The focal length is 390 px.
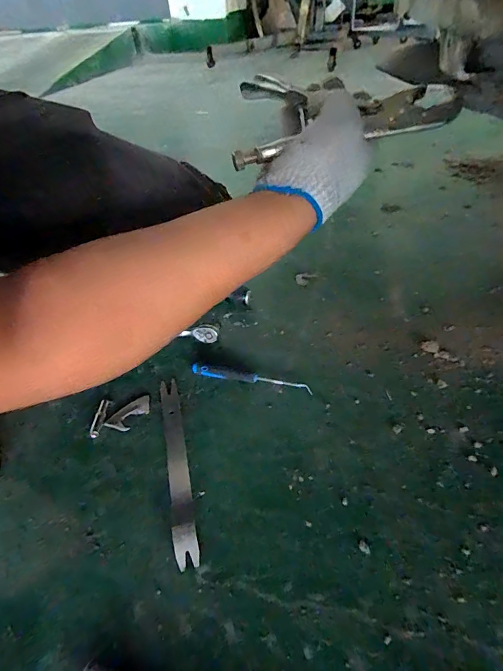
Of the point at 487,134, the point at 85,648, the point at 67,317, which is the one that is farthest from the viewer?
the point at 487,134

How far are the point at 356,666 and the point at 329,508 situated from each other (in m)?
0.119

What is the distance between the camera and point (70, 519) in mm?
391

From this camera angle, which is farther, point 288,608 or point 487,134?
point 487,134

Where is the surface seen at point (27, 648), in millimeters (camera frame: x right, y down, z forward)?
(-182, 254, 313)

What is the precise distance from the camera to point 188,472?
41.9 centimetres

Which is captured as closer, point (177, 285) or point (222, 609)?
point (177, 285)

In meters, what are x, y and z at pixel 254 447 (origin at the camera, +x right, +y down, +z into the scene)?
(0.003, 0.127, 0.440)

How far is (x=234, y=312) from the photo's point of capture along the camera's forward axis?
0.613 metres

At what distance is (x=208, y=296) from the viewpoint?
28.1 cm

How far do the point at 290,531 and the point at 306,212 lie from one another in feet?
0.955

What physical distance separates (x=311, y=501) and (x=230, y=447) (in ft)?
0.356

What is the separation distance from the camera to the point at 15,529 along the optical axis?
15.23 inches

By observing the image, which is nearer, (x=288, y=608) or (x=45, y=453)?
(x=288, y=608)

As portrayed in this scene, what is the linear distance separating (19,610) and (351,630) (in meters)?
0.283

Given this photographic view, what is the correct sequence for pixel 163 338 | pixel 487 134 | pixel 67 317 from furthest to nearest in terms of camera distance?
pixel 487 134 > pixel 163 338 > pixel 67 317

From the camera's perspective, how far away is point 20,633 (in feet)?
1.058

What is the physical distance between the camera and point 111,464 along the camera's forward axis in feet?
1.417

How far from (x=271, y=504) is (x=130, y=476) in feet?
0.512

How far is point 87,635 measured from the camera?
31.3 centimetres

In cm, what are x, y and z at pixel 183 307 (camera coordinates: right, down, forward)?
(-4.9, -2.0, 27.7)

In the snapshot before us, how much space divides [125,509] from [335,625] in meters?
0.221

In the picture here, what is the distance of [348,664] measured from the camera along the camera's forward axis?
0.290 metres
